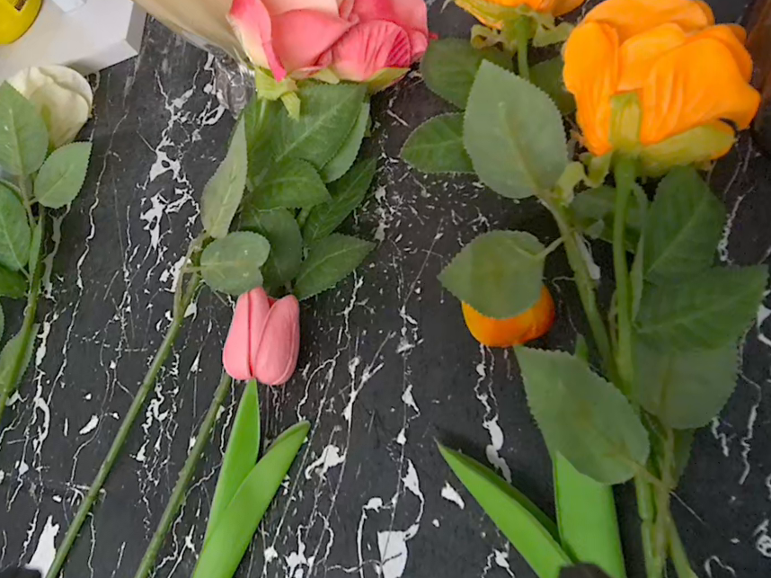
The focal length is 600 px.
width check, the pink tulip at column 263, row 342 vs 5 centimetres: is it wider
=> Nope
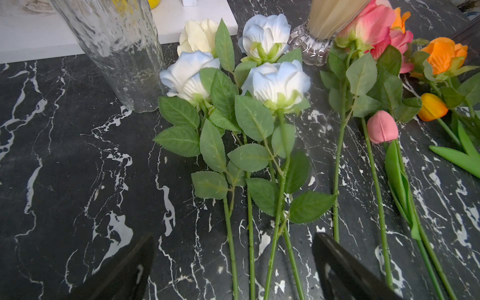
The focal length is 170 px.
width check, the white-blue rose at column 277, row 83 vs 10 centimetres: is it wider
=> Nope
